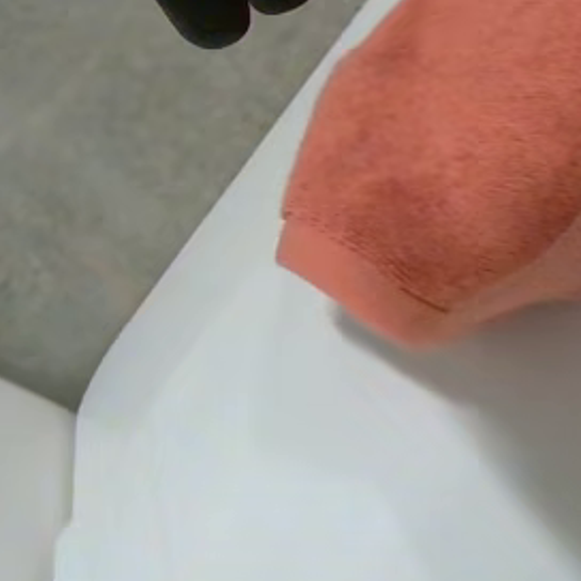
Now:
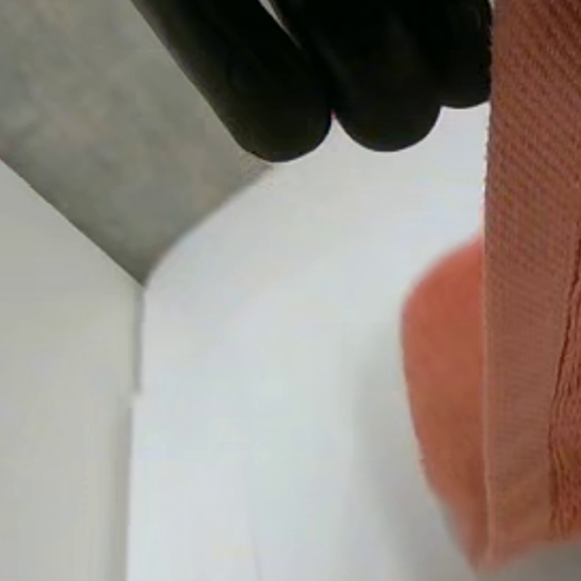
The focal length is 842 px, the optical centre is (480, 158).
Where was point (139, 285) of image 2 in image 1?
[72, 413]
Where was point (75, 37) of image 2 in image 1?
out of view
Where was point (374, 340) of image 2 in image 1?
[293, 359]
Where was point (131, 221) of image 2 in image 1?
[45, 343]
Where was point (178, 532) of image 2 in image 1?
out of view
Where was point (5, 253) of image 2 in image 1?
out of view
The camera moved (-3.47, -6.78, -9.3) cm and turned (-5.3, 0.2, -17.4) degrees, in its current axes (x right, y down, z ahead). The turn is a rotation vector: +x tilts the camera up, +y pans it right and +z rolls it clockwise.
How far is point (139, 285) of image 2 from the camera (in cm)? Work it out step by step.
Match in image 1: (72, 413)
Lens distortion: small
Corrected for the turn = (72, 413) rotated by (5.3, -0.2, 17.4) degrees = (30, 201)
Disparity in x = 30 − 139 = -109 px
Pixels from centre = 30 − 480 = -450 px
Depth = (focal length × move right − pixels from centre × move ahead) ÷ disparity = (842 × (-3.47) − (-450) × (-9.3)) ÷ (-109) = (-2921.74 − 4185) ÷ (-109) = -7106.74 ÷ (-109) = 65.2 cm
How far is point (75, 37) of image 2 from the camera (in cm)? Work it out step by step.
Match in image 1: out of view, so can't triangulate
Estimated depth ≈ 59.0 cm
